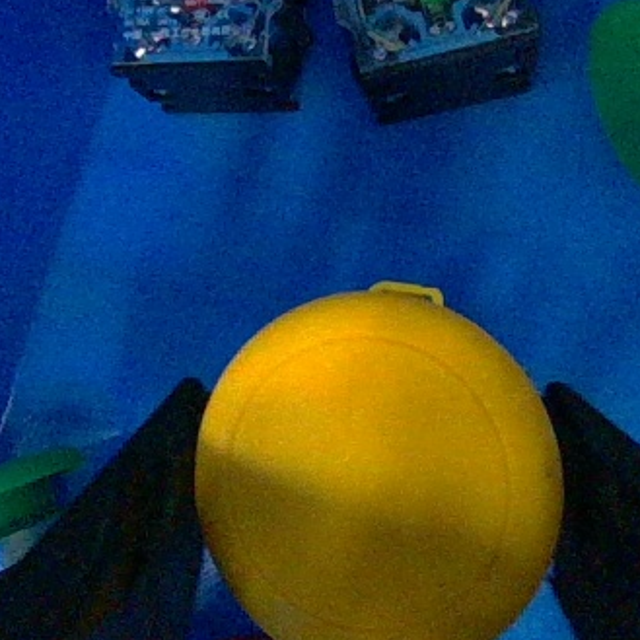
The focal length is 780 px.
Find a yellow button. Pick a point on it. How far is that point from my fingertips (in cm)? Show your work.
Where the fingertips would meet: pixel (355, 394), depth ≈ 10.2 cm
Yellow button: pixel (378, 475), depth ≈ 7.8 cm
Ahead = object depth - fingertip depth = 7.8 - 10.2 = -2.4 cm
Right of the fingertips ≈ 0.0 cm
Down from the fingertips ≈ 0.3 cm
Distance = sqrt(ahead^2 + right^2 + down^2) = sqrt((-2.4)^2 + 0.0^2 + 0.3^2) = 2.4 cm
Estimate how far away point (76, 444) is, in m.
0.168
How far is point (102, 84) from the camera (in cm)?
18.1
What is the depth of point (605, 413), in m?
0.143
